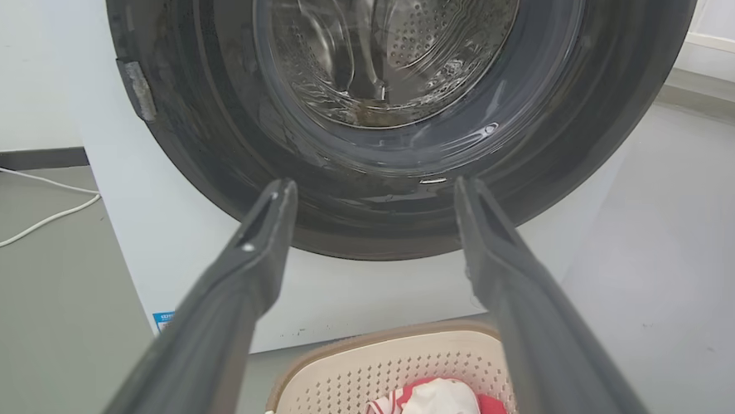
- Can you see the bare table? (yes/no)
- No
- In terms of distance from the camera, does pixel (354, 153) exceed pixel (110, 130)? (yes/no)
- Yes
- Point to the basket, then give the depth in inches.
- (345, 385), 20.9 inches
